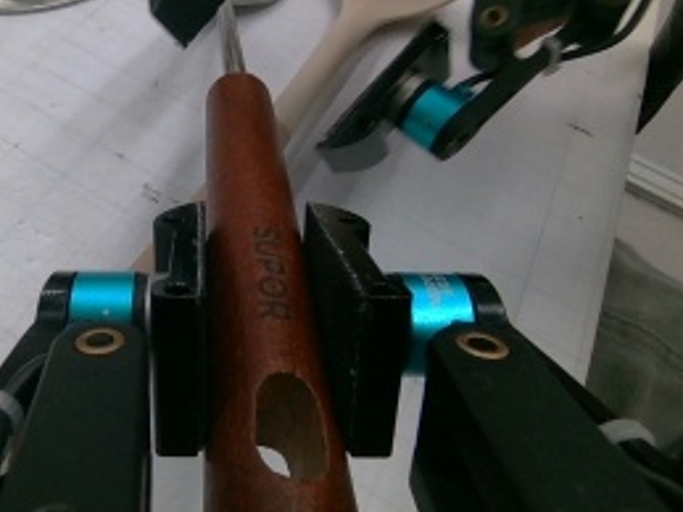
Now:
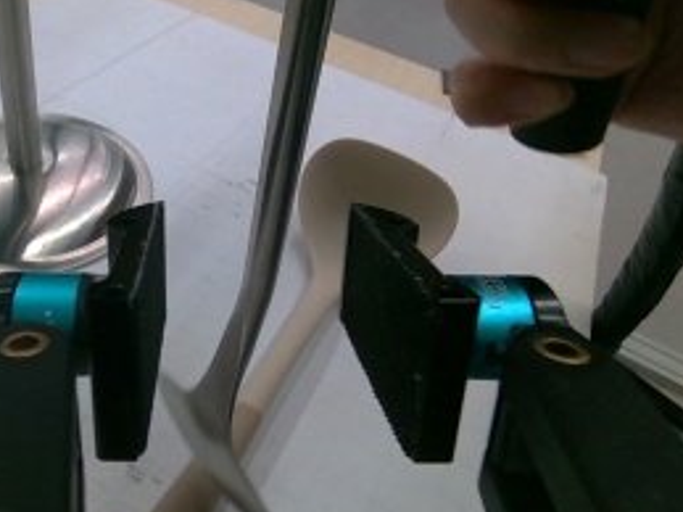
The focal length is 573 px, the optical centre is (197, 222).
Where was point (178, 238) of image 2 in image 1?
out of view
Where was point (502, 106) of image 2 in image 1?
moved
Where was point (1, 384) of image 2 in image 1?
on the gripper
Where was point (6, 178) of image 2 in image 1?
out of view
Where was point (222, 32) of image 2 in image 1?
out of view
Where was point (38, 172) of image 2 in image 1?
out of view
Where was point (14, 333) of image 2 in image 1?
on the gripper
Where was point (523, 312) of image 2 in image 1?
on the gripper
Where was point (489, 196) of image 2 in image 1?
out of view
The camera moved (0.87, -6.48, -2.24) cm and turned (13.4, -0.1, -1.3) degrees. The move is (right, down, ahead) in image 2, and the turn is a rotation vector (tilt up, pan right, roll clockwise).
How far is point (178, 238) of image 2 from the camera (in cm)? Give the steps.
Match in image 1: out of view, so can't triangulate
Depth by eye ≈ 33.6 cm
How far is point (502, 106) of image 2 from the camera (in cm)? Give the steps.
Match in image 1: it moved, so can't triangulate
Depth by eye ≈ 15.6 cm
